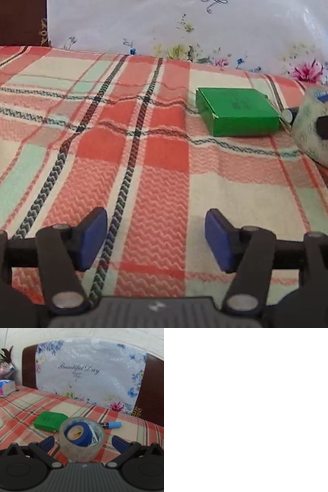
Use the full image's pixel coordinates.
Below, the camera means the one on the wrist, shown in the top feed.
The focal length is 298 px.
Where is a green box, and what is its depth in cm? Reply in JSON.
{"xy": [236, 117], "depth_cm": 23.0}
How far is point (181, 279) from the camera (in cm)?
13.3
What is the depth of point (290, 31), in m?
0.384
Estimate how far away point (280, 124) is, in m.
0.266
